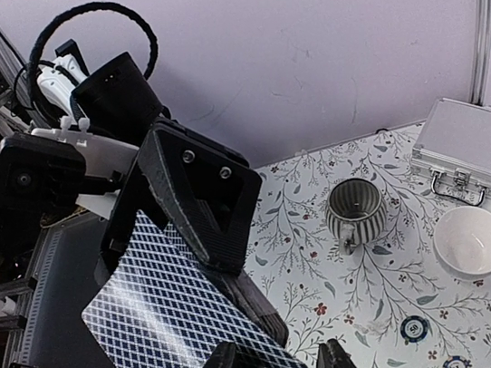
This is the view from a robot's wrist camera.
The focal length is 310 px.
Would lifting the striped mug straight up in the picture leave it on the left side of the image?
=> no
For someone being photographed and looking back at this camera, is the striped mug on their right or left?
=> left
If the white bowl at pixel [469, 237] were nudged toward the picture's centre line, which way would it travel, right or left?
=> left
